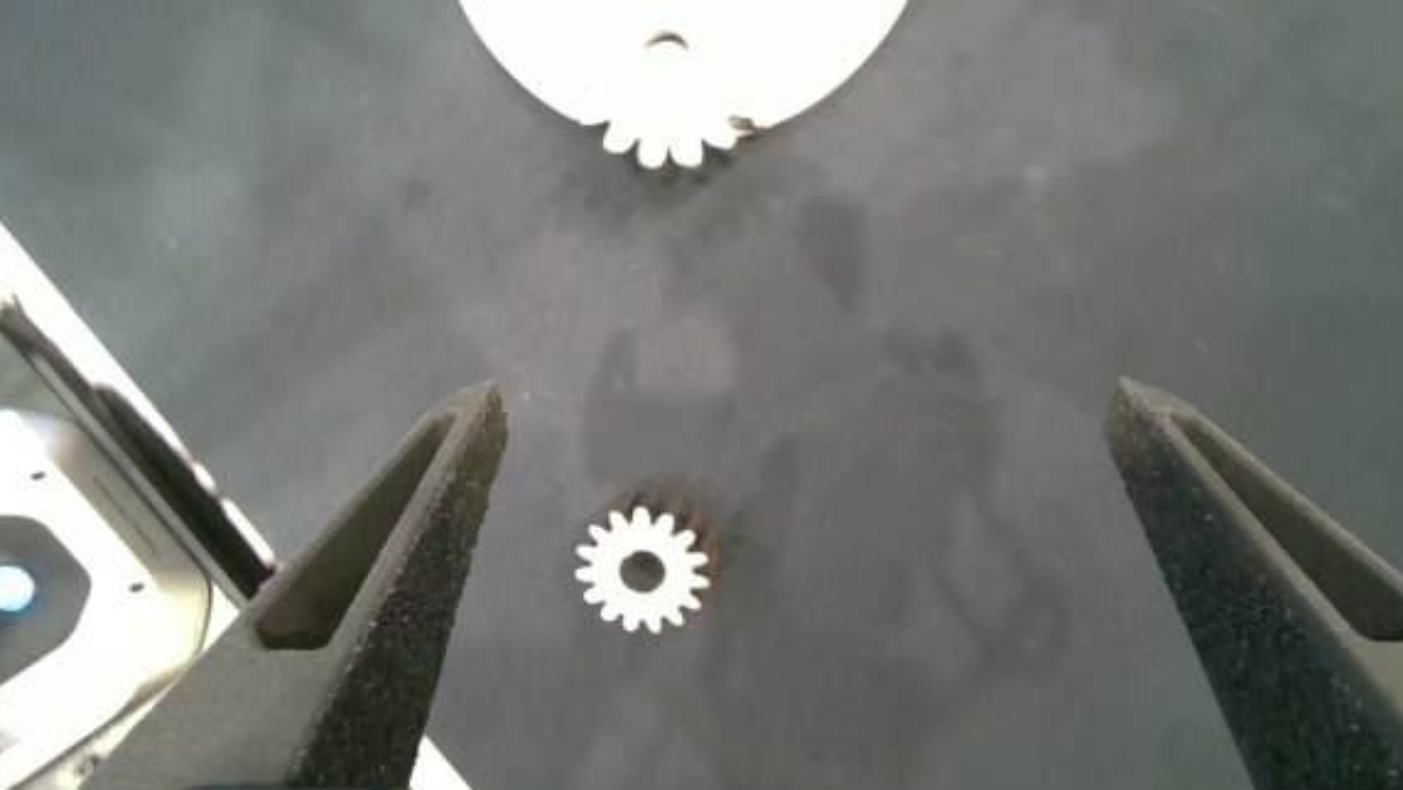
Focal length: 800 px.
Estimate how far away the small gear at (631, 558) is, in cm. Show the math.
True size ≈ 3.7 cm
Opposite edges: (599, 526), (682, 609)
Apparent size = √((682 - 599)² + (609 - 526)²) = 117 px
Distance = focal length × true size / apparent size = 800 × 3.7 / 117 = 25.3 cm
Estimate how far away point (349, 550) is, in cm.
9.1
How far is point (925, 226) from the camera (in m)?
0.239
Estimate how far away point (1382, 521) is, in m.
0.247
